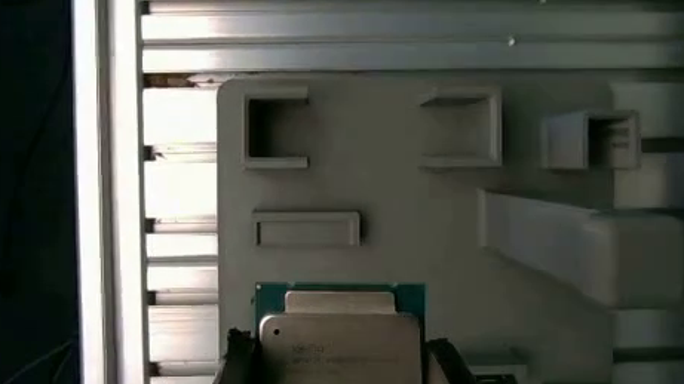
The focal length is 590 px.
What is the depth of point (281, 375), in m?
0.149
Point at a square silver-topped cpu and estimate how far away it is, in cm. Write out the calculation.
Pixel: (342, 366)
Edges: (264, 375), (420, 375)
Size in the image = 420 - 264 = 156 px
Actual size ≈ 3.9 cm
Depth = focal length * actual size / size in the image = 590 * 3.9 / 156 = 14.8 cm
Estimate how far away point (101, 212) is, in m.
0.315
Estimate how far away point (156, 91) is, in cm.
31.7
